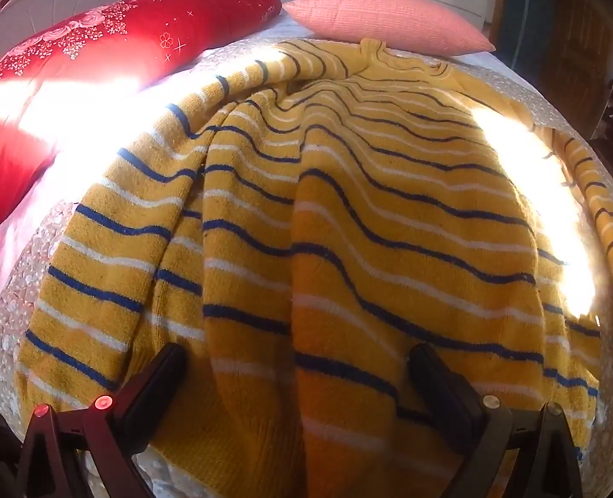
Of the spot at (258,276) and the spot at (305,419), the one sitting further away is the spot at (258,276).
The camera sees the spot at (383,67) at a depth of 28.8 centimeters.
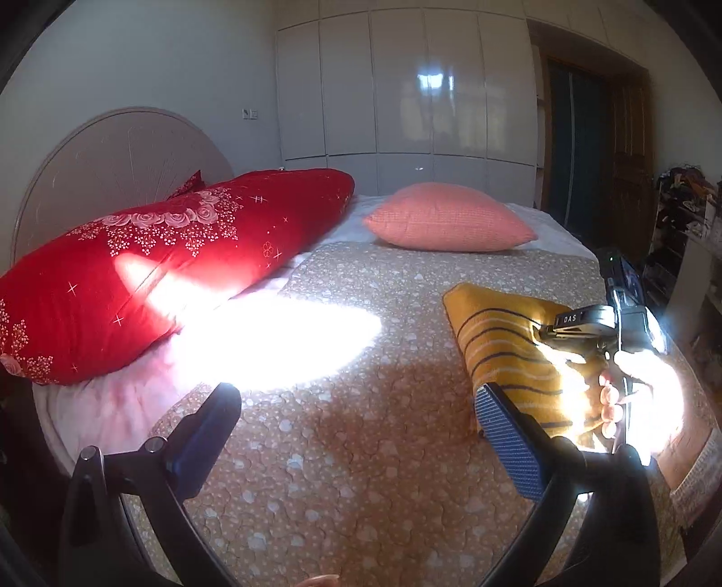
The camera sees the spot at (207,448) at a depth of 7.3 centimeters.
